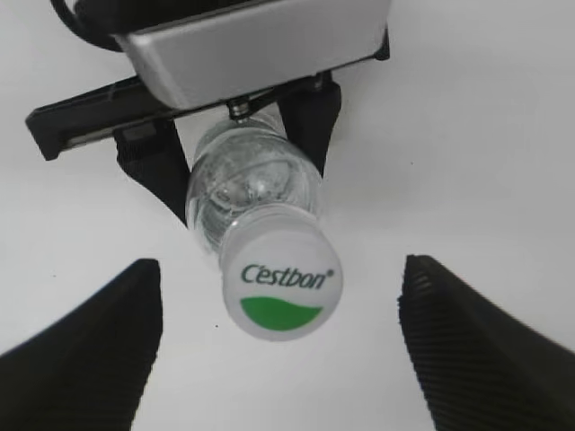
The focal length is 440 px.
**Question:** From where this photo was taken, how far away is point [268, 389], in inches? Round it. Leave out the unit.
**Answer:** 13

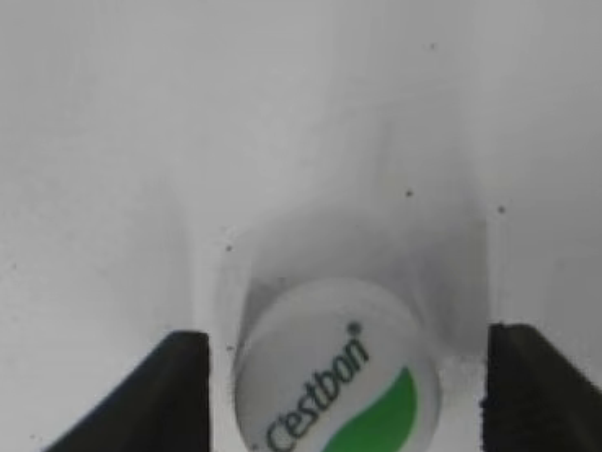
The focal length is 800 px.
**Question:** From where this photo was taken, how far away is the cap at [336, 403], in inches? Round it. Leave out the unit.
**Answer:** 4

